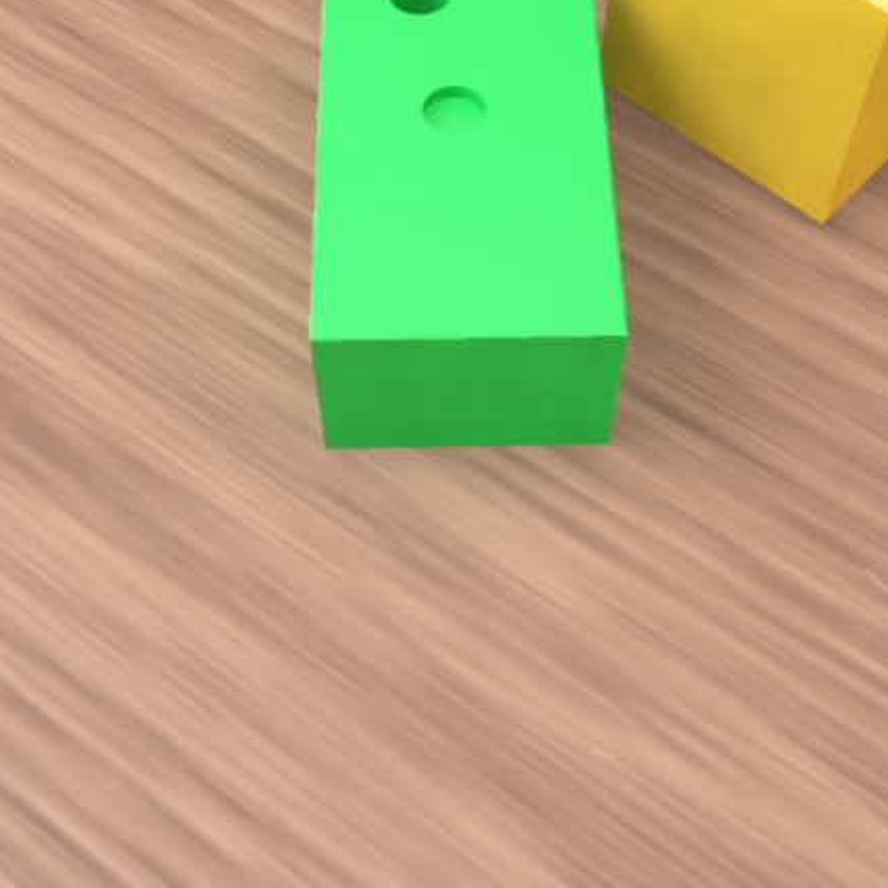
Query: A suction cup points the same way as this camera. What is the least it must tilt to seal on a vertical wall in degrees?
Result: approximately 59°
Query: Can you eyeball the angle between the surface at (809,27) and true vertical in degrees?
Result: approximately 0°
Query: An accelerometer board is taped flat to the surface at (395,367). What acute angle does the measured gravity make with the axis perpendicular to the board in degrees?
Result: approximately 90°
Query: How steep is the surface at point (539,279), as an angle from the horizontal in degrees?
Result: approximately 0°
